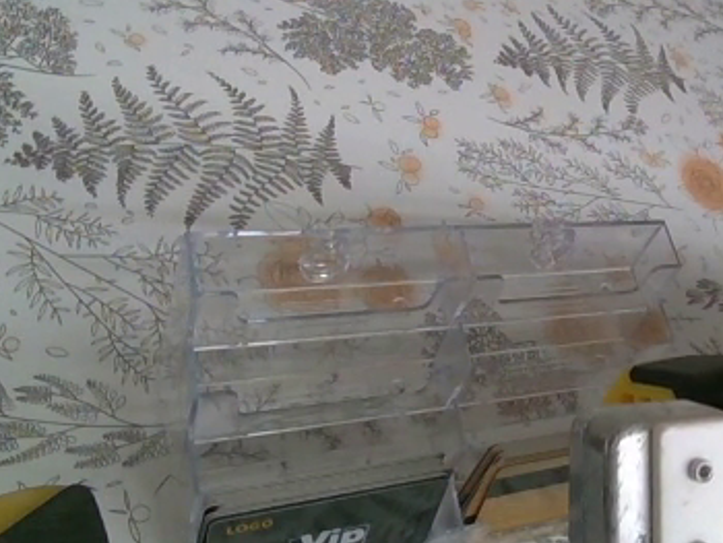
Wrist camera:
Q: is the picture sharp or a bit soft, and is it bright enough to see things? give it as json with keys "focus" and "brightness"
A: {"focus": "a bit soft", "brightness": "bright enough"}
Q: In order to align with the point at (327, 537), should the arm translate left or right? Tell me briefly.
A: My answer: left.
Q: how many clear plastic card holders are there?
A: there's one clear plastic card holder.
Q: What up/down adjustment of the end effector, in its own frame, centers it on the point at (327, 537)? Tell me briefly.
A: Shift 152 millimetres down to line up.
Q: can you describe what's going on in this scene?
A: a clear plastic card holder with several tiers stands against a surface patterned with ferns, leafy sprigs and orange flowers. there are dark green cards in its lower left pocket and some tan or gold ones to the right. parts of a metal and white object and some black and yellow pieces show near the bottom edges.
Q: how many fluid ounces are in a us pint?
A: 16 fluid ounces
